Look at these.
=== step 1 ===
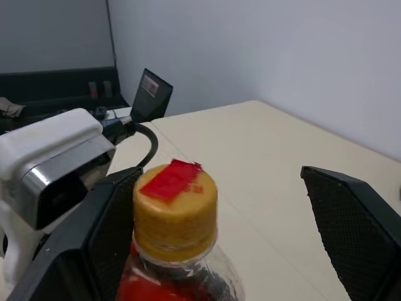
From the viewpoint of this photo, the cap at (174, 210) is 75 mm away.
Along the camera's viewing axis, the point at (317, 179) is 89 mm out.
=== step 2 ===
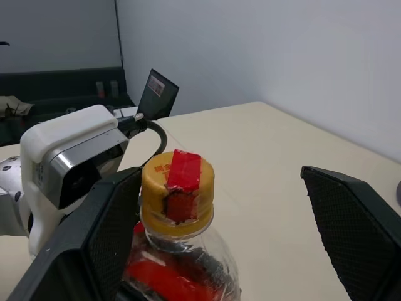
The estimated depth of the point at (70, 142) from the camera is 115 mm.
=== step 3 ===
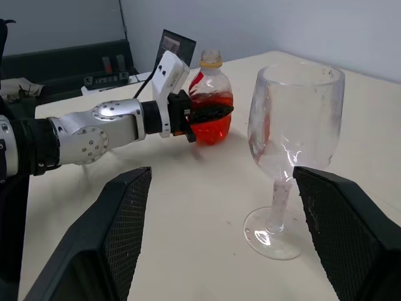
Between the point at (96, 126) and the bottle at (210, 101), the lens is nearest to the point at (96, 126).
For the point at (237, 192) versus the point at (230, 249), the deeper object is the point at (237, 192).
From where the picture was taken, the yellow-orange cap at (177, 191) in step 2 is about 86 mm away.
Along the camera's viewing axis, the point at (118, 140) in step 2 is 130 mm out.
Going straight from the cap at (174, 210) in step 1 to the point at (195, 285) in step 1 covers 34 mm.
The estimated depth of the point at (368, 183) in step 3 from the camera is 328 mm.
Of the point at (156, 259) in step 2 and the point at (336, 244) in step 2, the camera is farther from the point at (156, 259) in step 2.
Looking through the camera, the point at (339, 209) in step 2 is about 77 mm away.
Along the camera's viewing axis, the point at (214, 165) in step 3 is 377 mm out.
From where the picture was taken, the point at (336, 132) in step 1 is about 648 mm away.
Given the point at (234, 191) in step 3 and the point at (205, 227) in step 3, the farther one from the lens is the point at (234, 191) in step 3.
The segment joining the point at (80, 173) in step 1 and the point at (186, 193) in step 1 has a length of 53 mm.
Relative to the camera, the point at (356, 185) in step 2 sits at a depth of 75 mm.
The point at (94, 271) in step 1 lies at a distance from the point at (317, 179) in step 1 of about 77 mm.
